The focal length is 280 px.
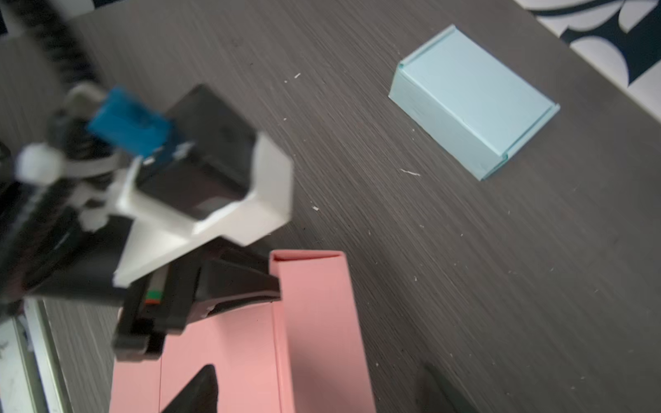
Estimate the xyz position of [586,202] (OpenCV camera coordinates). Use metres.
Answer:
(0.287, -0.003, 0.325)

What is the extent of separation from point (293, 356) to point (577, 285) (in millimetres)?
308

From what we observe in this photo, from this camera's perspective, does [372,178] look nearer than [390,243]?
No

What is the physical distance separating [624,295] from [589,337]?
0.06 metres

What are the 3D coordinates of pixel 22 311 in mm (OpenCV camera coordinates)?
(-276, 88, 231)

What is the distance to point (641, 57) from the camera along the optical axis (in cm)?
40.6

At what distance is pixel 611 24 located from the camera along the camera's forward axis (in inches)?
16.46

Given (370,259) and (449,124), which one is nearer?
(370,259)

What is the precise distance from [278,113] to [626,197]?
412 mm

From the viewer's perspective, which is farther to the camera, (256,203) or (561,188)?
(561,188)

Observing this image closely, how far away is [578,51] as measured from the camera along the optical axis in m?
0.43

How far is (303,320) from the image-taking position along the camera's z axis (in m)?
0.14

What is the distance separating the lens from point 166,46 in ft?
1.21

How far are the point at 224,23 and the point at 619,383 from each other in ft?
1.90

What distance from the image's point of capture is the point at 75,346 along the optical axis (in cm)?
22.5

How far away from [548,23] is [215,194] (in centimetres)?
60.7

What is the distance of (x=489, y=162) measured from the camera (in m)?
0.30

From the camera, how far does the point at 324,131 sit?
1.095ft

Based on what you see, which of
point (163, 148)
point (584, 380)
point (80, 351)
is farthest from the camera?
point (584, 380)

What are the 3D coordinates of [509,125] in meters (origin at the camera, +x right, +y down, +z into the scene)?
(0.188, -0.079, 0.305)

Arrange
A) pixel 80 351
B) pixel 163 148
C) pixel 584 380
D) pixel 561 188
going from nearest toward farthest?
pixel 163 148 → pixel 80 351 → pixel 584 380 → pixel 561 188

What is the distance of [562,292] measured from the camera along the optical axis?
0.28 metres

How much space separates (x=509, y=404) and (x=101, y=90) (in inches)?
13.11
